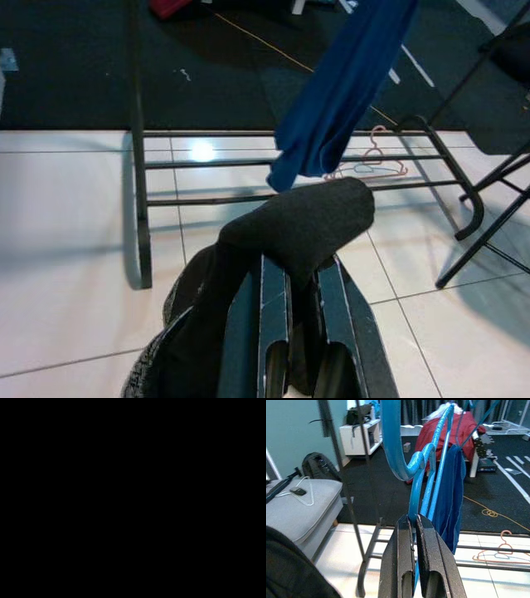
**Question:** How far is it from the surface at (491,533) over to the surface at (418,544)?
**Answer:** Around 1.215 m.

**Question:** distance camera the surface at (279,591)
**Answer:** Around 0.250 m.

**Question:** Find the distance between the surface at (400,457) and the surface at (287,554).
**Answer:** Around 0.286 m.

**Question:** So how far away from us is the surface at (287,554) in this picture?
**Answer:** Around 0.264 m.

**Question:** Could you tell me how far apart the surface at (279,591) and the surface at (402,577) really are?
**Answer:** Around 0.280 m.

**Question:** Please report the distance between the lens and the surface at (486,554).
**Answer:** Around 0.970 m.

